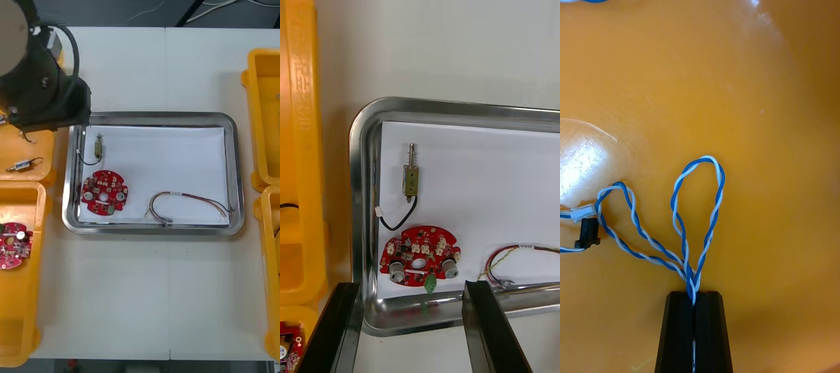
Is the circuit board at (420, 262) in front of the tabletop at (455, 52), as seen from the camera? no
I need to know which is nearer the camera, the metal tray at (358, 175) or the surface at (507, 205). the metal tray at (358, 175)
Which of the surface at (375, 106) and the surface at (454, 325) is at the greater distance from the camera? the surface at (454, 325)
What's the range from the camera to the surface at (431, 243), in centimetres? approximately 25.7 cm
